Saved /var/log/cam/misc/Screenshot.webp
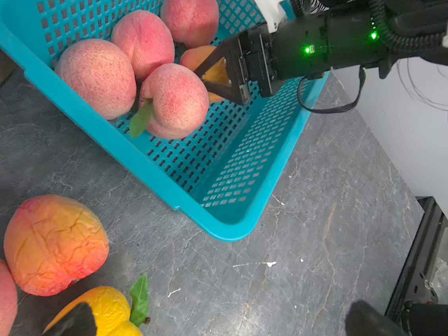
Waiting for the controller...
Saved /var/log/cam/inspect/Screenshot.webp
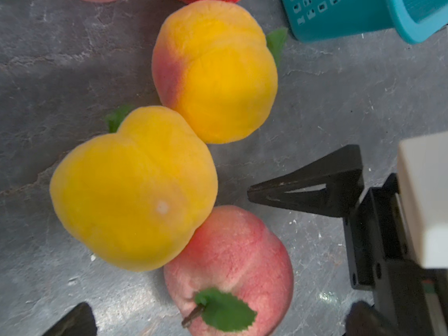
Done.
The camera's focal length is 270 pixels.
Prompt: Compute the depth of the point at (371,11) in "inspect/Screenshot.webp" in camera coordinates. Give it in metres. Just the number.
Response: 0.193

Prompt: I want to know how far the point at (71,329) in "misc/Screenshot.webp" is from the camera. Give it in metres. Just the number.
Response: 0.081

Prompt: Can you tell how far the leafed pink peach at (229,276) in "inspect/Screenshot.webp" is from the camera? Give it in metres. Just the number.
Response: 0.137

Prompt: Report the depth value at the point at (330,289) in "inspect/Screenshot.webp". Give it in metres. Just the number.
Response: 0.295

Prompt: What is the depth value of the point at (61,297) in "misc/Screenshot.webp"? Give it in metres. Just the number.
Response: 0.234

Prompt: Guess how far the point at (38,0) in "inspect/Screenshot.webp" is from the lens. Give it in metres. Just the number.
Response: 0.146

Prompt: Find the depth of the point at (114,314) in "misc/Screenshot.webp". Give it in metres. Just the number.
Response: 0.196

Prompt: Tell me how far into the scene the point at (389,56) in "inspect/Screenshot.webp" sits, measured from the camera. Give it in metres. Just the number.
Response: 0.392

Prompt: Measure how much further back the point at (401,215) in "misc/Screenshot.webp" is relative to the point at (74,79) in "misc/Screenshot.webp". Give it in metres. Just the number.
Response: 0.300

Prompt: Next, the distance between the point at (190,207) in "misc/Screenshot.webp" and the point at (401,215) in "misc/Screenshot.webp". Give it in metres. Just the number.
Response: 0.512

